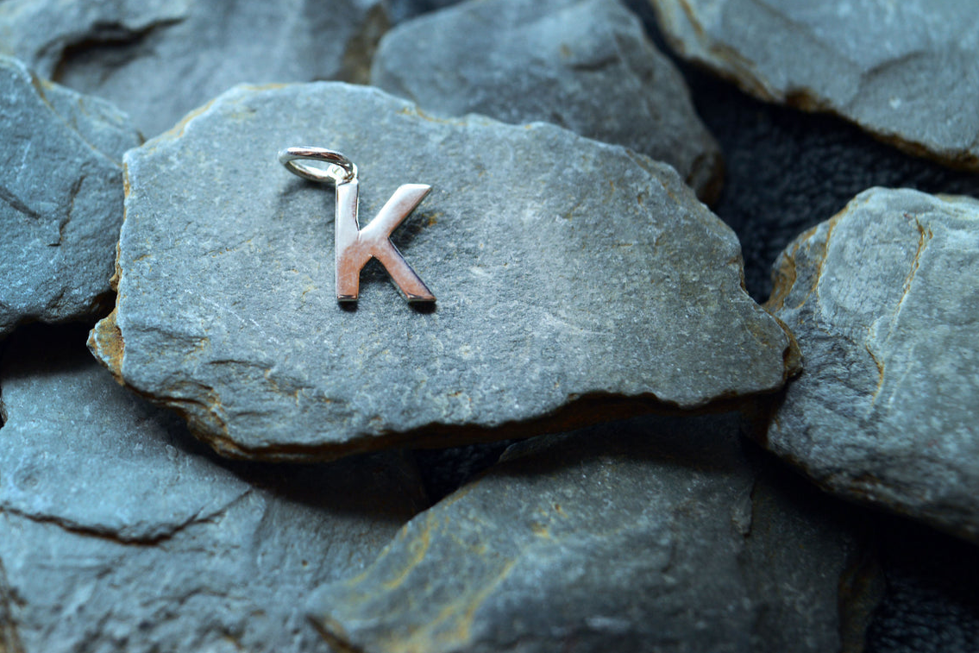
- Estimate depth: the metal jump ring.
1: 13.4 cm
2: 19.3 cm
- 1
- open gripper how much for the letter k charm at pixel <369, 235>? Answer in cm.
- 1.2 cm
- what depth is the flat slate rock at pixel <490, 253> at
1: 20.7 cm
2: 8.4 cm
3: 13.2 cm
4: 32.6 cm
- 3
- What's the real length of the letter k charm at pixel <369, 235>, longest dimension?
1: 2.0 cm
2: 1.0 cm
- 1
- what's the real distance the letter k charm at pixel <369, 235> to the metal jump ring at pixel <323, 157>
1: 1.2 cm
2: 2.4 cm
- 1
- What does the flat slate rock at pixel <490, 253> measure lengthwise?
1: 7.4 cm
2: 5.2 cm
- 1
